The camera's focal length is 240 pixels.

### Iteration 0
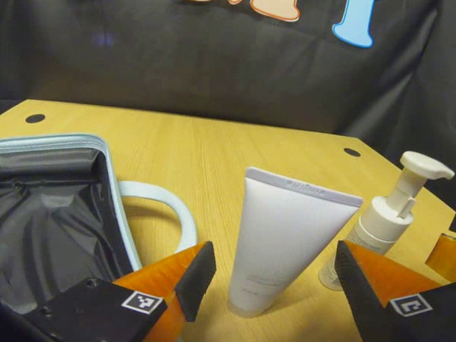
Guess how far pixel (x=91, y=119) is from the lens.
49.1 cm
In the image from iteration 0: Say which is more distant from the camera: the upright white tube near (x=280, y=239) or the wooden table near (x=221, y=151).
The wooden table

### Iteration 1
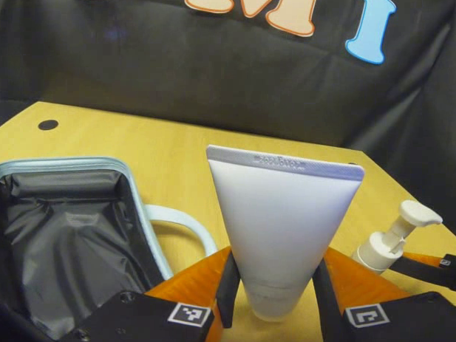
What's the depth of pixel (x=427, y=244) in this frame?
31.5 cm
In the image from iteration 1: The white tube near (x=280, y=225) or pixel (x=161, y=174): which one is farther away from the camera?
Pixel (x=161, y=174)
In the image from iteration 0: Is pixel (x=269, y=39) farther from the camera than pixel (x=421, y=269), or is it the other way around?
Pixel (x=269, y=39)

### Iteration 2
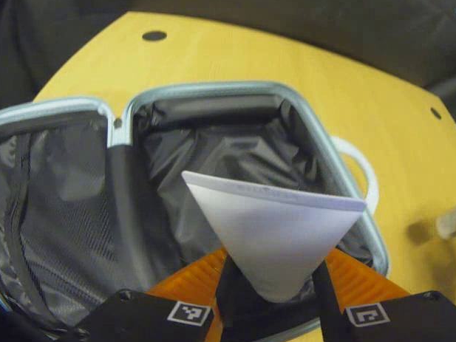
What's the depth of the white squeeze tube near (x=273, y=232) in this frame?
8.9 cm
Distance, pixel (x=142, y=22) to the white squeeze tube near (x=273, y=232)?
64.2 cm
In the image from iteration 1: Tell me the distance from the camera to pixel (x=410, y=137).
74.1 cm
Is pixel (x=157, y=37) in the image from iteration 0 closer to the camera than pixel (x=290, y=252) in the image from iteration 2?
No

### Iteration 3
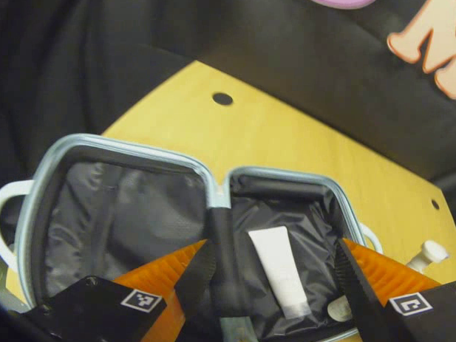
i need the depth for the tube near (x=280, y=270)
29.6 cm
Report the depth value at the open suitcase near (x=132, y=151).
31.0 cm
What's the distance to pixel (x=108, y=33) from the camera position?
55.2 cm
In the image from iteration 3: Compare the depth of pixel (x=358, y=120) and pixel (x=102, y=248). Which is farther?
Pixel (x=358, y=120)
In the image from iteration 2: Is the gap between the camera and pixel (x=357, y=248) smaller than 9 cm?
No
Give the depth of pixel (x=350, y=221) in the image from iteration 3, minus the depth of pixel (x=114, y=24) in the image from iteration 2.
-9.9 cm
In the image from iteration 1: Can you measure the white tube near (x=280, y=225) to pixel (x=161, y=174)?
37.4 cm
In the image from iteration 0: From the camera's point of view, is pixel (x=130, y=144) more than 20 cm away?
Yes
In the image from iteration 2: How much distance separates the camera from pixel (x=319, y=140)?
26.8 cm
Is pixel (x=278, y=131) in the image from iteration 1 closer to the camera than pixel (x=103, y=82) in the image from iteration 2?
No
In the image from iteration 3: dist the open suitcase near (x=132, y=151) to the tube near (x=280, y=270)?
27.2 cm
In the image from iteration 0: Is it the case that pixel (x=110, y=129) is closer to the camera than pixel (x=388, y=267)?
No
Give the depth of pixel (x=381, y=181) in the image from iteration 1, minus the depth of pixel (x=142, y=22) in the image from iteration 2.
12.9 cm
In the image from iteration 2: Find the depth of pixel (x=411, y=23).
36.3 cm
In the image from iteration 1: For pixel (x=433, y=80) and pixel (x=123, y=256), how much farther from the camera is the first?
33.5 cm
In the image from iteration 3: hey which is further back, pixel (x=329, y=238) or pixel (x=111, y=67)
Pixel (x=111, y=67)
